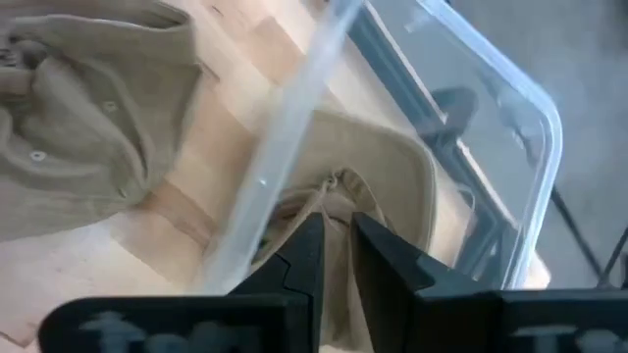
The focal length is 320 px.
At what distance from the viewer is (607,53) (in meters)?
2.158

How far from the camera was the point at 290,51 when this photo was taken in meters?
0.289

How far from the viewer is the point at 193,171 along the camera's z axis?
0.850ft

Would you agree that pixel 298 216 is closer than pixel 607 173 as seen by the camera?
Yes

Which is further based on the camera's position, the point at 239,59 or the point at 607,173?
the point at 607,173

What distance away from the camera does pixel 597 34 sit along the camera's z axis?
208.2 centimetres

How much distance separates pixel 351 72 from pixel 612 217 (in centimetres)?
302.6

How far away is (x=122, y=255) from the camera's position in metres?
0.240

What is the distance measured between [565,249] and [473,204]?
232.6 cm

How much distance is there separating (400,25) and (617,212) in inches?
119.98

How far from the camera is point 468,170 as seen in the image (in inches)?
15.20

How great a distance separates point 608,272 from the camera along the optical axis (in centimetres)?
236.3

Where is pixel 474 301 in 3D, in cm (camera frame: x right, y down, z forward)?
(2.1, 1.7, 4.2)

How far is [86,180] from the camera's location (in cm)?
22.8

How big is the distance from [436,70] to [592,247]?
2729mm

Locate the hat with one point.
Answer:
(378,168)

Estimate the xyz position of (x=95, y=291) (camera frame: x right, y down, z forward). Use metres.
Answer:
(-0.160, 0.085, 0.233)
